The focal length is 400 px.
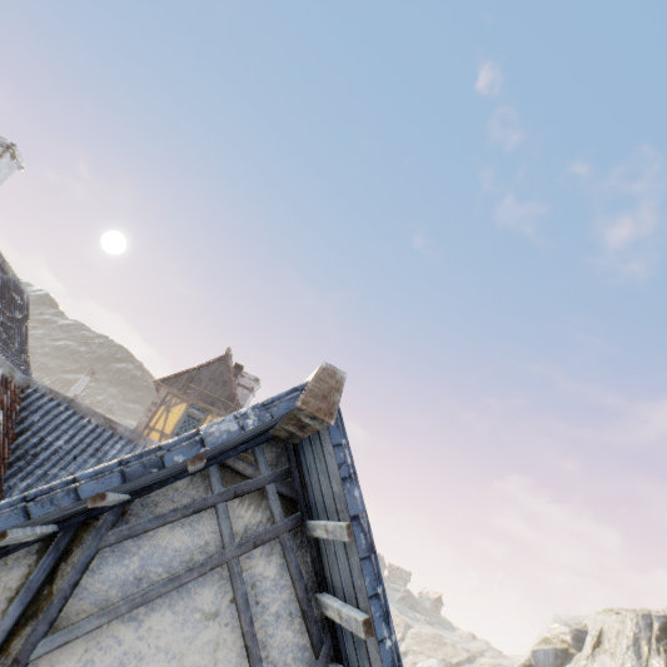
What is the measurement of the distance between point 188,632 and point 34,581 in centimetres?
93

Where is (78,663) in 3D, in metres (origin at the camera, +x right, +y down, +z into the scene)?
(-1.42, 1.84, 2.07)

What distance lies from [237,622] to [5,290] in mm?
15667

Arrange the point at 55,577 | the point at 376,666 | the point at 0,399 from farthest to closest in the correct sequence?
the point at 0,399 → the point at 55,577 → the point at 376,666

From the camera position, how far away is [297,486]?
282 centimetres

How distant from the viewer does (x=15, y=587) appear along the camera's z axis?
2.10 metres

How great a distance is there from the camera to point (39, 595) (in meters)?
2.12

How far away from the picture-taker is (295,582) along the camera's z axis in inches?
101

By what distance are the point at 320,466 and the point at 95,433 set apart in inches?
307

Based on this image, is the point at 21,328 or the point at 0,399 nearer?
the point at 0,399

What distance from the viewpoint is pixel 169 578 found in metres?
2.34

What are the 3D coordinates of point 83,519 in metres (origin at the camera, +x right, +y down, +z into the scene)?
(-1.52, 1.14, 2.30)

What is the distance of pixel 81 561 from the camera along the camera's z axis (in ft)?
7.29

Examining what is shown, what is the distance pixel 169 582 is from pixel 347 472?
1.33 m

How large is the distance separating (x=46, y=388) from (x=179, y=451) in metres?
8.56

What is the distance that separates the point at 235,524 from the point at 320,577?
67cm

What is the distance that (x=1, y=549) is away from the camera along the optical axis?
211cm

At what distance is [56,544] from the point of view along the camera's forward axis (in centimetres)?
221

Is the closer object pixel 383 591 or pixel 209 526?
pixel 383 591

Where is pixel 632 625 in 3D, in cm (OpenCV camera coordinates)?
(2176, 2153, 3003)

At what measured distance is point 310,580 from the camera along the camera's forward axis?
2.65 meters

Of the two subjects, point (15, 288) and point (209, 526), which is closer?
point (209, 526)

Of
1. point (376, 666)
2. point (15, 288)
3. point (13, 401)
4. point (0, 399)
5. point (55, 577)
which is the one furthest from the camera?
point (15, 288)
